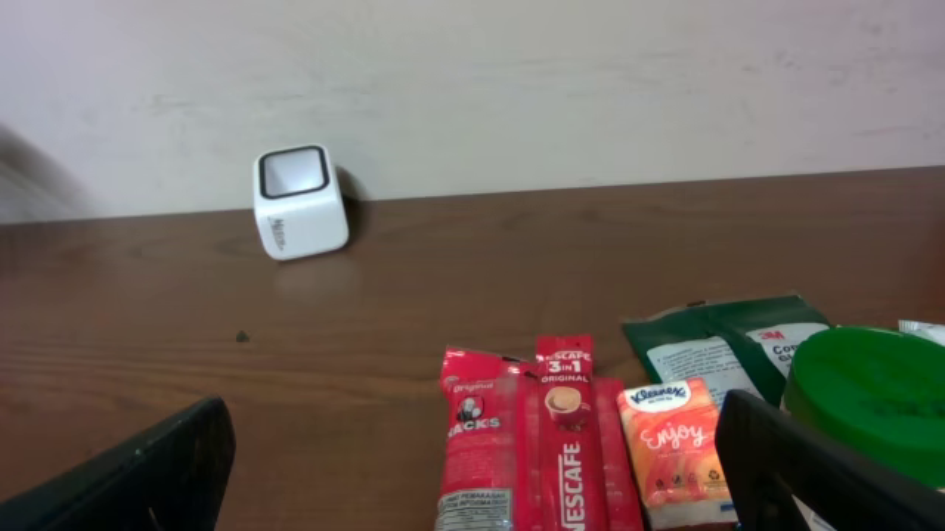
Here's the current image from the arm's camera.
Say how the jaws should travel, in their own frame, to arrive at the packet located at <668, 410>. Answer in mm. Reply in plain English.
In the tool frame, the offset from the fingertips to the packet located at <668, 410> is 108 mm to the right, 110 mm down and 132 mm forward.
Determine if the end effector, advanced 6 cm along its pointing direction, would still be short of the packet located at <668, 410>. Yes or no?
yes
